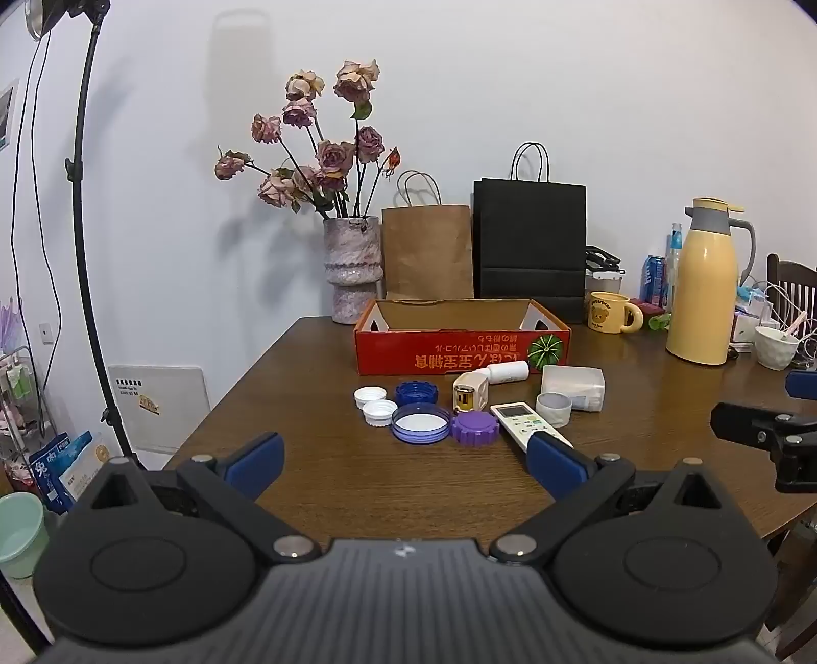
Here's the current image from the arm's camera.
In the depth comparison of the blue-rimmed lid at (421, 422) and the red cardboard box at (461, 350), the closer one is the blue-rimmed lid.
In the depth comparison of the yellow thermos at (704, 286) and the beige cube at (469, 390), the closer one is the beige cube.
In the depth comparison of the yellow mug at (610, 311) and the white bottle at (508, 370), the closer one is the white bottle.
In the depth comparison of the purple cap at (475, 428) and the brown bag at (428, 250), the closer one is the purple cap.
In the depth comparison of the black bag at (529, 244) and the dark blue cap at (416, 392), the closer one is the dark blue cap.
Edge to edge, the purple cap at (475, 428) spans 5.2 cm.
